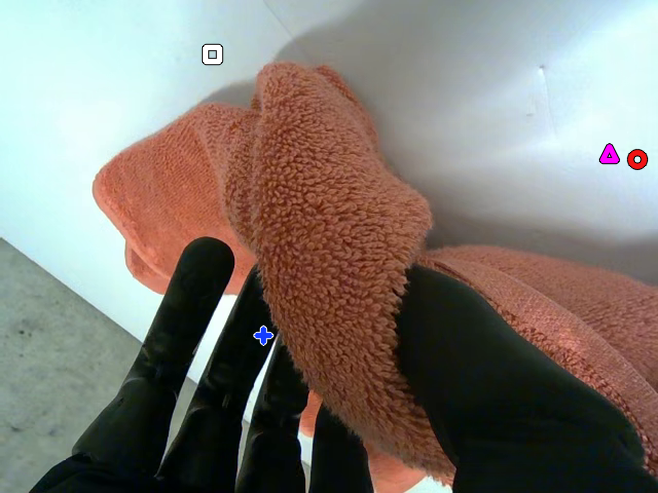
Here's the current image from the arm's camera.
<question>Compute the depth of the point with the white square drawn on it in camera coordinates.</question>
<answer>0.204m</answer>
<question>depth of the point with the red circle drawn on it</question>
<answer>0.159m</answer>
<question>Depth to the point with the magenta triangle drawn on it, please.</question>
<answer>0.162m</answer>
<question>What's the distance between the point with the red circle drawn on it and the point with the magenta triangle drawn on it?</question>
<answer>0.010m</answer>
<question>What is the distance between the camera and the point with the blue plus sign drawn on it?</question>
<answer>0.134m</answer>
